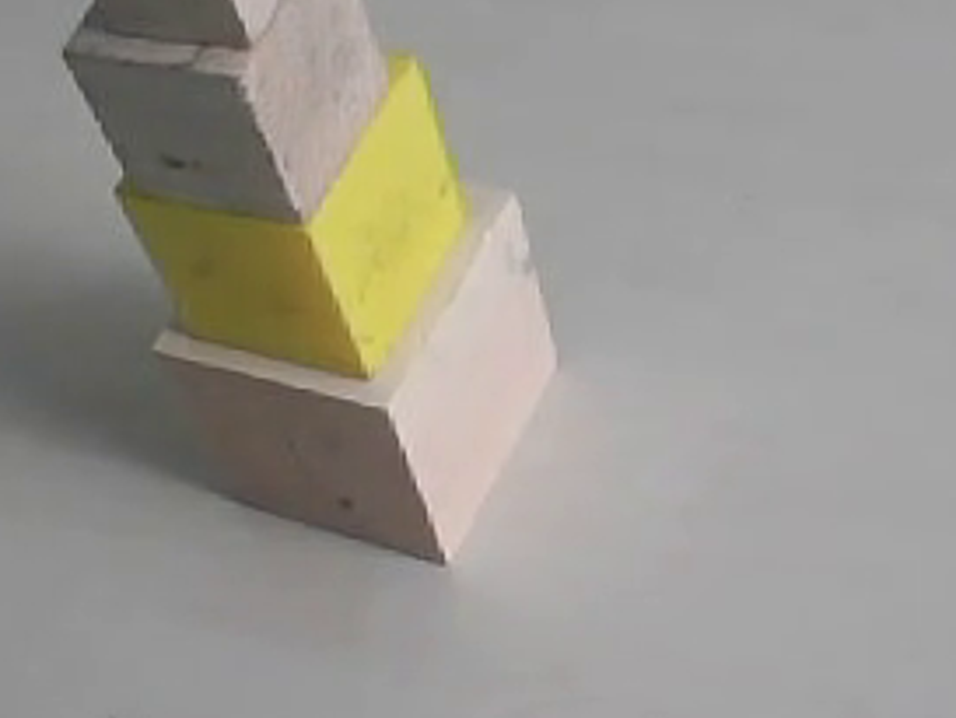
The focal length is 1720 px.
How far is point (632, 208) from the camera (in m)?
0.585
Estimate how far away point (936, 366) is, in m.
0.516
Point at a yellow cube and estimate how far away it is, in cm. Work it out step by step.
Position in the image: (320, 292)
Edges: (178, 315), (455, 181)
Apparent size = sqrt((455 - 178)^2 + (315 - 181)^2) = 308 px
Physical size: about 8.4 cm
Depth = focal length * physical size / apparent size = 1720 * 8.4 / 308 = 46.9 cm
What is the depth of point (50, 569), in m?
0.564
